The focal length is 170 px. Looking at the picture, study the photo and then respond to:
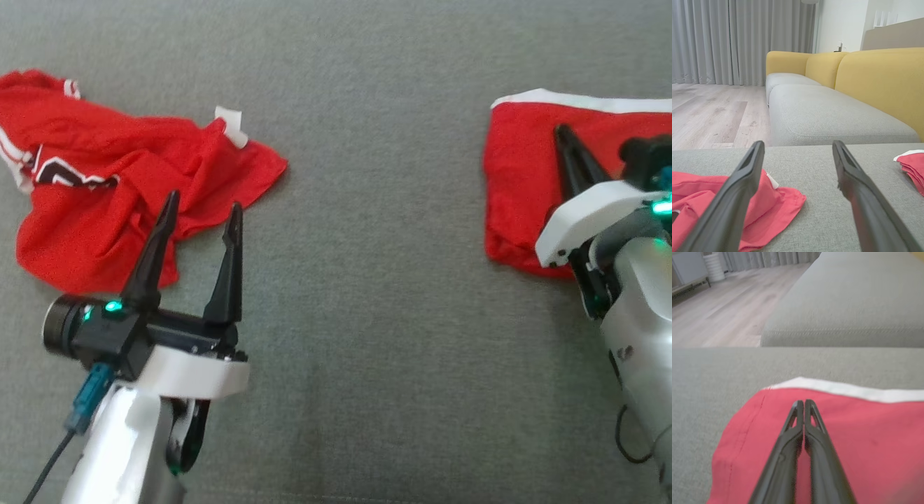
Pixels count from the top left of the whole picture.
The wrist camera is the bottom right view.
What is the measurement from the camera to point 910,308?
14.71 inches

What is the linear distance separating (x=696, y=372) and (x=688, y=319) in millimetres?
1784

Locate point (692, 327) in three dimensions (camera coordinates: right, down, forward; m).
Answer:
(-0.889, -0.426, 1.506)

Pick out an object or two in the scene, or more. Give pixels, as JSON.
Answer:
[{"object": "folded garment", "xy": [893, 441]}]

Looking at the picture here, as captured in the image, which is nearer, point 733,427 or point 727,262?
point 733,427

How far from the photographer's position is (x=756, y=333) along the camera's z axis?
1.22m

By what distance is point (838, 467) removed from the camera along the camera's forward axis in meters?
0.06

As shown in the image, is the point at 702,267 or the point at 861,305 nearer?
the point at 861,305

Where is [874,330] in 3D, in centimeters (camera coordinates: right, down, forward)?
(16.2, -10.0, 37.2)

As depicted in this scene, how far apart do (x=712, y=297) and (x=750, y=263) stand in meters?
1.59

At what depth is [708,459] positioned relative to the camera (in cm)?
13.6

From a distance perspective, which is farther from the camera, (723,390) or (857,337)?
(857,337)

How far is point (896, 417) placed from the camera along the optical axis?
0.349 ft

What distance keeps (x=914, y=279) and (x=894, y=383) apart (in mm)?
489

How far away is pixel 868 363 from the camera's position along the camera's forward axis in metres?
0.21

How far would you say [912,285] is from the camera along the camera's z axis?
1.488 feet

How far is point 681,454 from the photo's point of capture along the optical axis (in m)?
0.14

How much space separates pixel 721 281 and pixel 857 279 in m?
3.04
